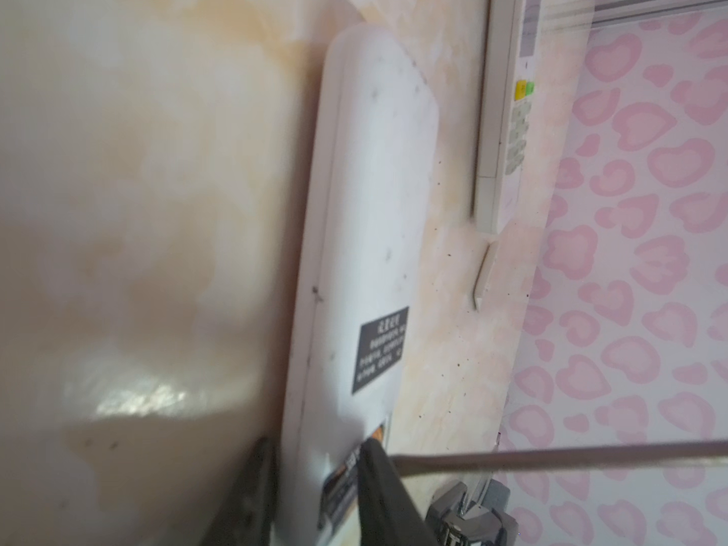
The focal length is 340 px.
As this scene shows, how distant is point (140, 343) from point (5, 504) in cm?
2.8

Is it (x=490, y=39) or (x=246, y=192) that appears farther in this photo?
(x=490, y=39)

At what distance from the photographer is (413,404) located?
7.98 inches

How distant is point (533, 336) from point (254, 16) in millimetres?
740

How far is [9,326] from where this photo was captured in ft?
0.133

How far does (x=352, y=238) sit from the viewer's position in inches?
3.08

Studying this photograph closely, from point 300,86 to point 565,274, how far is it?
70.9 centimetres

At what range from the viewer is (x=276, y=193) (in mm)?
79

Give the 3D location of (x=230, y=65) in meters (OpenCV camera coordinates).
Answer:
(-0.026, -0.038, 0.062)

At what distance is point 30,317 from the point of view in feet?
0.139

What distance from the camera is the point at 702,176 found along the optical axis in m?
0.597

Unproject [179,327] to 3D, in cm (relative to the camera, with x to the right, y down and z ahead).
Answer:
(-3.7, 1.0, 6.4)

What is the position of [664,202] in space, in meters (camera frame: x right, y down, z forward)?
(0.474, -0.107, 0.618)

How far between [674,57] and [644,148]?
13.2cm

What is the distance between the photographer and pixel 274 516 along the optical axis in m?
0.087

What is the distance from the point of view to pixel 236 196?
69 mm

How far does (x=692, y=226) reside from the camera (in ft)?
1.980

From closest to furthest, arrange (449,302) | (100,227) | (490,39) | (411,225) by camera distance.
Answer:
(100,227)
(411,225)
(490,39)
(449,302)

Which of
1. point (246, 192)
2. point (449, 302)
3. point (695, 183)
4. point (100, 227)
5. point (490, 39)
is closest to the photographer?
point (100, 227)

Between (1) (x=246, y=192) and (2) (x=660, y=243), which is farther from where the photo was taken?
(2) (x=660, y=243)

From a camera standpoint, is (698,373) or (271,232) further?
(698,373)

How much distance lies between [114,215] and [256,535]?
0.063m

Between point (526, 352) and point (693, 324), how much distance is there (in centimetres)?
23.3
